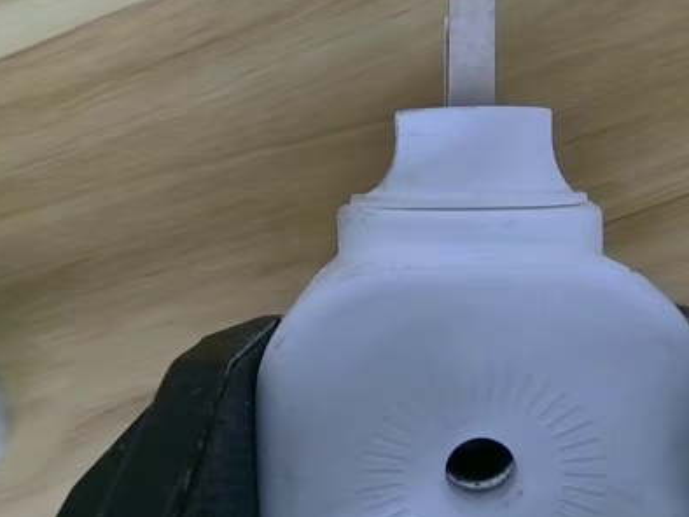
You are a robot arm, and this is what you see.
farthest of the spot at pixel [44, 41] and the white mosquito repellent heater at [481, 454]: the spot at pixel [44, 41]
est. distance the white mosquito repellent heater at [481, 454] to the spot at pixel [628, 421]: 1.9 cm
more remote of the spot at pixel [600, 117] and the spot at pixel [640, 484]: the spot at pixel [600, 117]
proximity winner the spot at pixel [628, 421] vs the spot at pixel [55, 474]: the spot at pixel [628, 421]
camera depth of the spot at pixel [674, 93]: 11.1 cm
